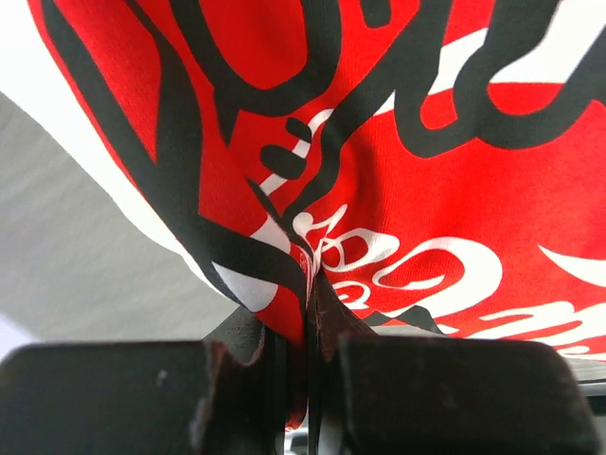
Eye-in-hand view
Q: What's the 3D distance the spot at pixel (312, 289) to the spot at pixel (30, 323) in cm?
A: 28.6 centimetres.
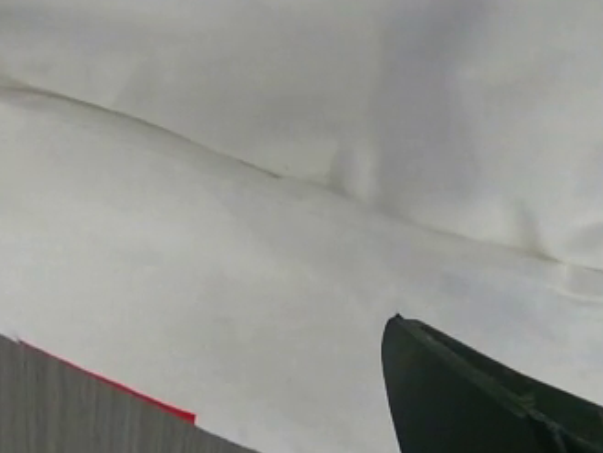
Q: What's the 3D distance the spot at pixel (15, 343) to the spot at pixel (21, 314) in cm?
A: 2.3 centimetres.
